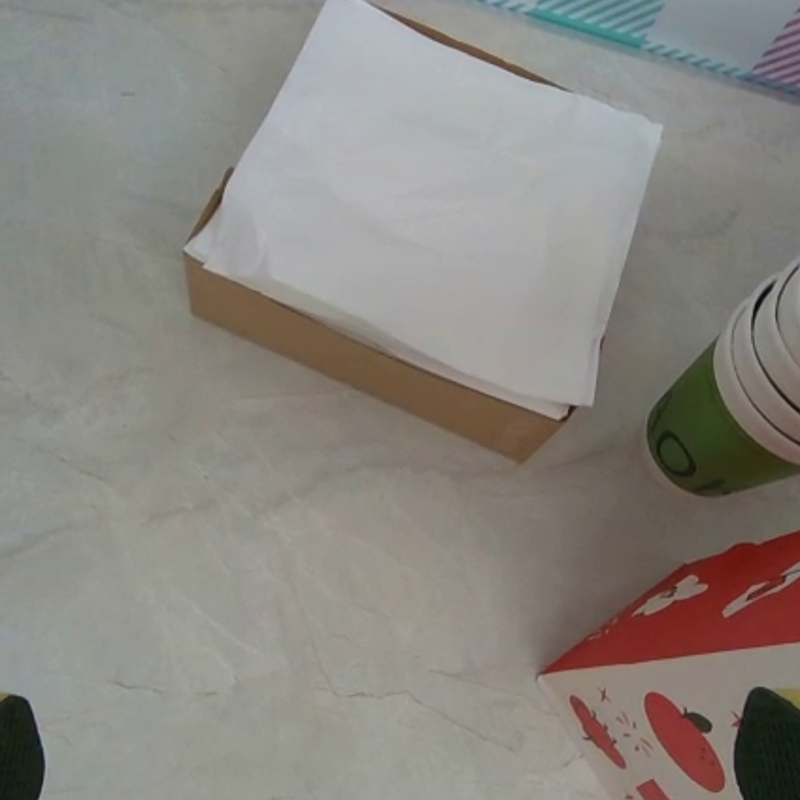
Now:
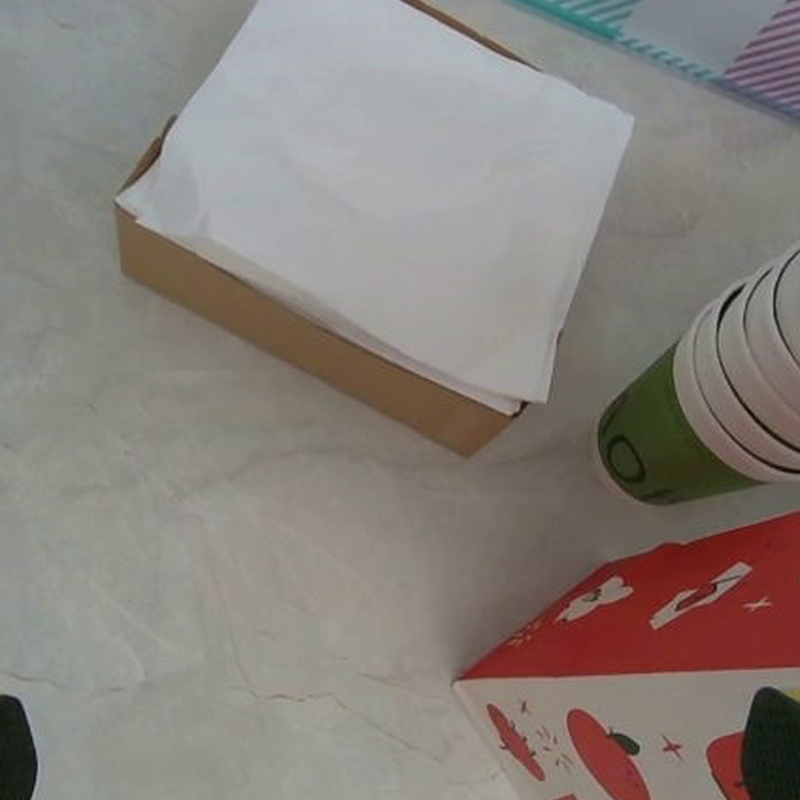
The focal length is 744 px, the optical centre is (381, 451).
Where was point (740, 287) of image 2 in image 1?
[772, 283]
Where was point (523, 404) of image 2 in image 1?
[571, 409]
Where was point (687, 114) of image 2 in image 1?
[718, 113]
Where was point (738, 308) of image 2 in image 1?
[770, 303]
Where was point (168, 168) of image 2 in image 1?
[229, 216]
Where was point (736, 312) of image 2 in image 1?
[769, 307]
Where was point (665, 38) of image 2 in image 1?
[690, 42]
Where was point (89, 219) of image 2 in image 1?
[159, 267]
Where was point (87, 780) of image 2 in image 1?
[190, 776]
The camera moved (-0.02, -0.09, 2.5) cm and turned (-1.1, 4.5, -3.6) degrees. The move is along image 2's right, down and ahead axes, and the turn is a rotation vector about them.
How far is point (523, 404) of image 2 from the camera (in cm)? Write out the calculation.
In image 1: (571, 409)
Lens distortion: small
Corrected for the turn = (571, 409) rotated by (1.1, -4.5, 3.6) degrees = (513, 405)
Shift in x = 513 − 523 = -10 px
Pixels from centre = 513 − 381 = 132 px
Depth = (focal length × move right − pixels from centre × move ahead) / shift = (744 × (-0.02) − 132 × 2.5) / (-10) = (-14.88 − 330) / (-10) = -344.88 / (-10) = 34.5 cm
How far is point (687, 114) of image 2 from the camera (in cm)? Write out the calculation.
In image 1: (718, 113)
Lens distortion: small
Corrected for the turn = (718, 113) rotated by (1.1, -4.5, 3.6) degrees = (673, 127)
Shift in x = 673 − 687 = -14 px
Pixels from centre = 673 − 381 = 292 px
Depth = (focal length × move right − pixels from centre × move ahead) / shift = (744 × (-0.02) − 292 × 2.5) / (-14) = (-14.88 − 730) / (-14) = -744.88 / (-14) = 53.2 cm
